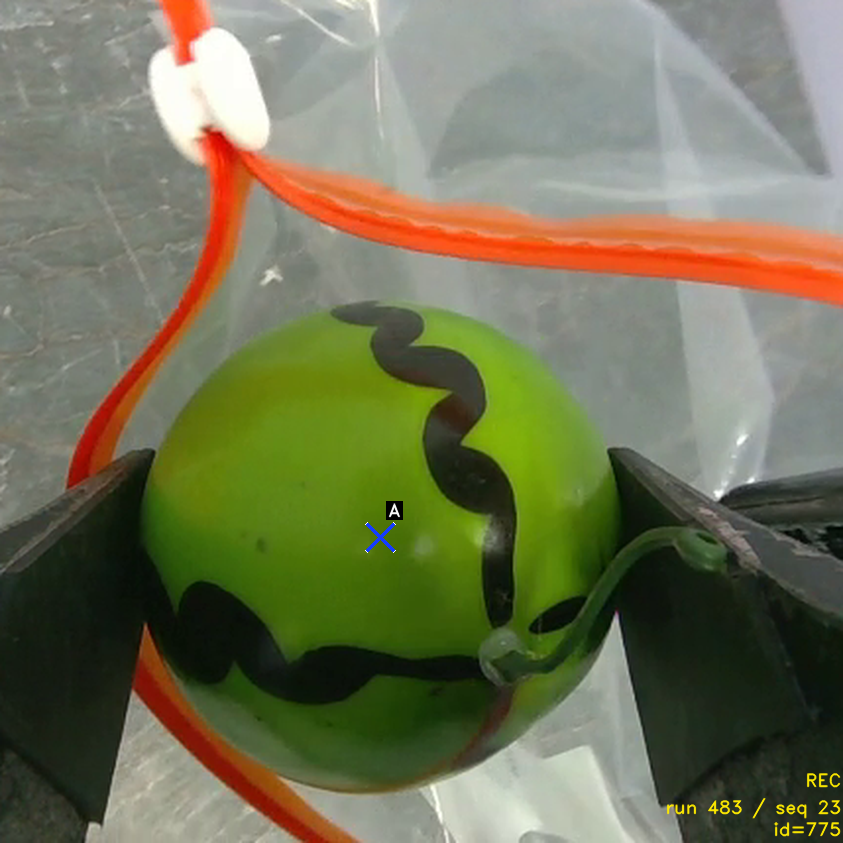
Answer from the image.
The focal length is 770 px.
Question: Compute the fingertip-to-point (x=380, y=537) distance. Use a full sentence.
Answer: Measured at the fingertips, my distance to point (x=380, y=537) is 5.2cm.

